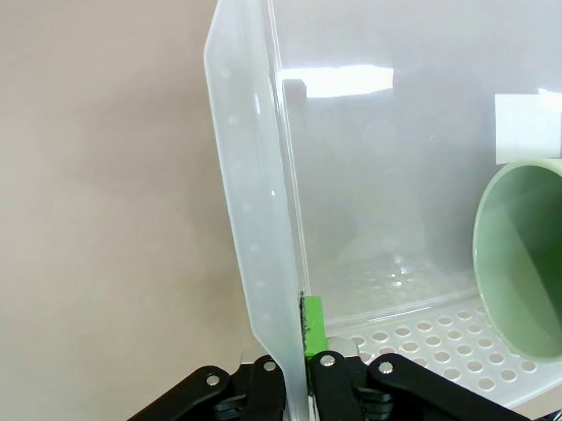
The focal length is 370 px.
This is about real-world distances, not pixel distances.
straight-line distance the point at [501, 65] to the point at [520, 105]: 25 mm.
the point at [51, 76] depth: 167 mm.
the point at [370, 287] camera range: 198 mm.
